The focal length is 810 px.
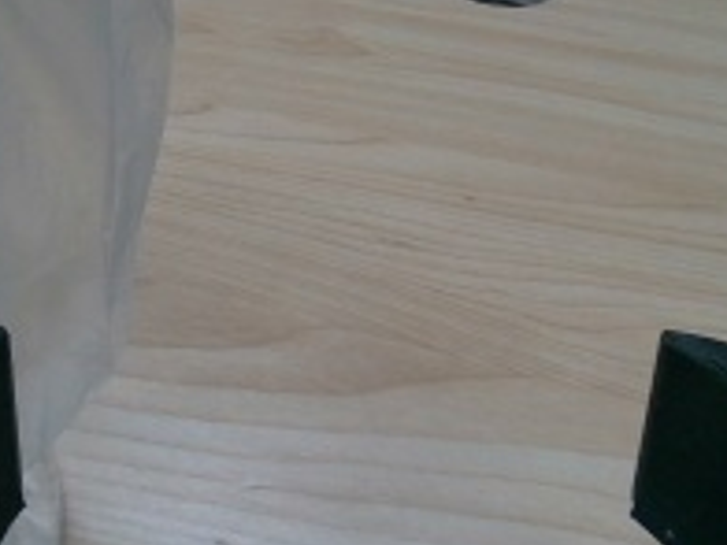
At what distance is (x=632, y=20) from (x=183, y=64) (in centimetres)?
20.0

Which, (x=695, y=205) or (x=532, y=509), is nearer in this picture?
(x=532, y=509)

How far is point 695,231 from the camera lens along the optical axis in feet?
0.891

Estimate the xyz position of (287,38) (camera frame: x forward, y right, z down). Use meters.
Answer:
(0.343, -0.033, -0.098)

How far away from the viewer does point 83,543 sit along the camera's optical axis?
16.7cm

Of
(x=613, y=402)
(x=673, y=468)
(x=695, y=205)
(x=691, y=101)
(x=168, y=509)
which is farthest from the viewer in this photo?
(x=691, y=101)

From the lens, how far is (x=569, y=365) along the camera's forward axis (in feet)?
0.730

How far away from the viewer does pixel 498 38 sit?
357mm

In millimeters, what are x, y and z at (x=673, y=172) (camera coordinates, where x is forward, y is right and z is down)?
(295, 105, -34)

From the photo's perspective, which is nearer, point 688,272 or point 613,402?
point 613,402

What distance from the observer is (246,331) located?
0.218 meters

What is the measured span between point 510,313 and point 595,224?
2.10 inches

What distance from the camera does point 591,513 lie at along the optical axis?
19.0cm

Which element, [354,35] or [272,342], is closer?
[272,342]

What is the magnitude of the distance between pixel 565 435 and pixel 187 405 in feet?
0.308

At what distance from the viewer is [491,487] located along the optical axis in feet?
0.627

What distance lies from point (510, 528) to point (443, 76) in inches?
7.85

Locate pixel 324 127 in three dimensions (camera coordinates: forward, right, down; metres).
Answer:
(0.296, -0.015, -0.052)

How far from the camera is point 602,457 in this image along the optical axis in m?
0.201

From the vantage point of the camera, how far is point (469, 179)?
0.280 metres

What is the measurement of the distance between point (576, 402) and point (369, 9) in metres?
0.223

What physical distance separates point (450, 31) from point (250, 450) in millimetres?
232

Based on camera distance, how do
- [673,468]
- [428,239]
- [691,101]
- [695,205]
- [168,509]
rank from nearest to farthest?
[673,468] → [168,509] → [428,239] → [695,205] → [691,101]
